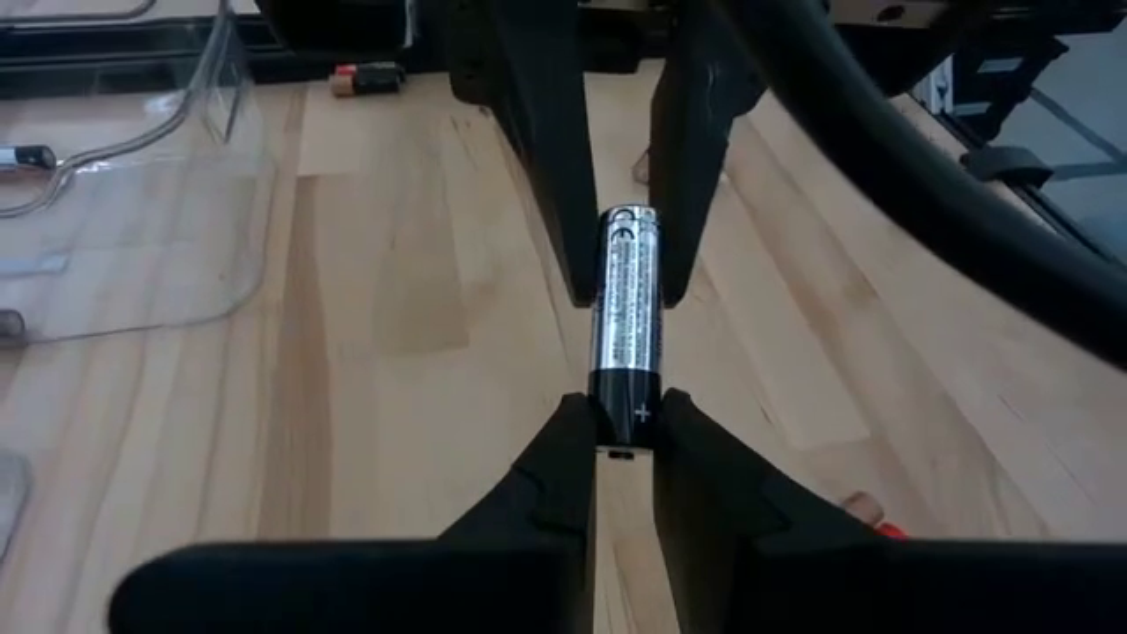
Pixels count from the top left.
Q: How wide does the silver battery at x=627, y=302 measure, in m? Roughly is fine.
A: 0.01 m
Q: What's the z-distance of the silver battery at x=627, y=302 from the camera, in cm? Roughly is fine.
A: 11 cm
